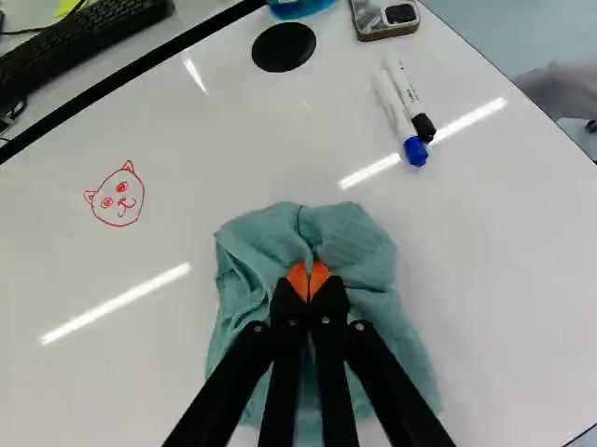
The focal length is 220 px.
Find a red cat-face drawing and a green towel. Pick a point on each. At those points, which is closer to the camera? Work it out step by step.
Red cat-face drawing: at (117, 196), depth ≈ 27.9 cm
Green towel: at (359, 237), depth ≈ 18.2 cm
Depths: 18.2 < 27.9
Closer: green towel
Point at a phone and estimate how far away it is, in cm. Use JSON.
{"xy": [387, 17], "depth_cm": 27.7}
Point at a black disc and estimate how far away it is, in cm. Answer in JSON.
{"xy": [284, 47], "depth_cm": 30.0}
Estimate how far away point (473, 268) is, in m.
0.203
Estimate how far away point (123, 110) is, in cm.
31.6
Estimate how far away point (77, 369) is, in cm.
22.8
